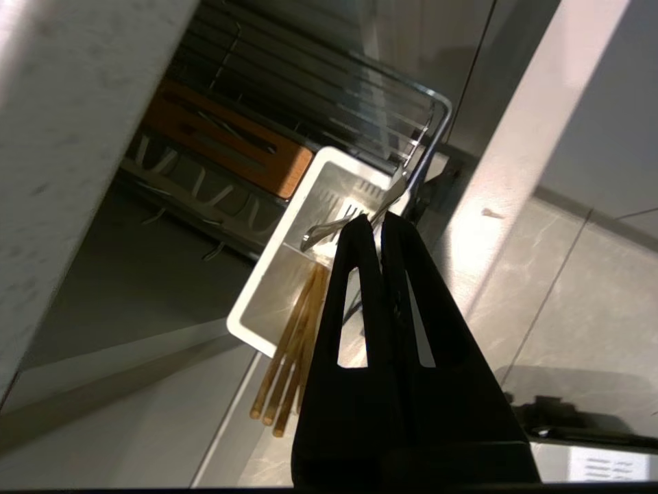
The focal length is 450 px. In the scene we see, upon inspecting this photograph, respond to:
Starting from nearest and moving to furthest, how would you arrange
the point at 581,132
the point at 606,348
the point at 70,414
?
the point at 70,414, the point at 581,132, the point at 606,348

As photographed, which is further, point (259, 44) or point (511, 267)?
point (511, 267)

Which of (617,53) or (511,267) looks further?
(511,267)

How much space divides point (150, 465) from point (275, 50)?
378mm

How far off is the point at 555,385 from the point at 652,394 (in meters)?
0.17

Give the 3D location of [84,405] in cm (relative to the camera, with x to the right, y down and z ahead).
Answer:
(-13.8, 9.0, 25.2)

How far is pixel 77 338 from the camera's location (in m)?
0.26

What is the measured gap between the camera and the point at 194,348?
15.14 inches

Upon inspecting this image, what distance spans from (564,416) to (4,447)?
913mm

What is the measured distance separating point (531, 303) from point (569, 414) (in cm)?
22.5

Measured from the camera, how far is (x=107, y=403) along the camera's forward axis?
0.880ft

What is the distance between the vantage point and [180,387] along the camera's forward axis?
14.31 inches

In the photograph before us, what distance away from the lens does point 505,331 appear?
0.88m

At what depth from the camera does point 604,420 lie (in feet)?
2.72

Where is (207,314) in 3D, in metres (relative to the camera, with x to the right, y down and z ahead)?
(-0.112, 0.062, 0.409)

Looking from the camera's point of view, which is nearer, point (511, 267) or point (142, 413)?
point (142, 413)

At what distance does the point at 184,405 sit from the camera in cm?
38.4

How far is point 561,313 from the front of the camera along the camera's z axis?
862 millimetres

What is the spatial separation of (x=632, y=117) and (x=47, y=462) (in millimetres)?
548

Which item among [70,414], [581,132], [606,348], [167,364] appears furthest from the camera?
[606,348]

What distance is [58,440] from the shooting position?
9.30 inches

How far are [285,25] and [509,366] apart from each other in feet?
2.50

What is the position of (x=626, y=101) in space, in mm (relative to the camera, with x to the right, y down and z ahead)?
(281, -138, 414)
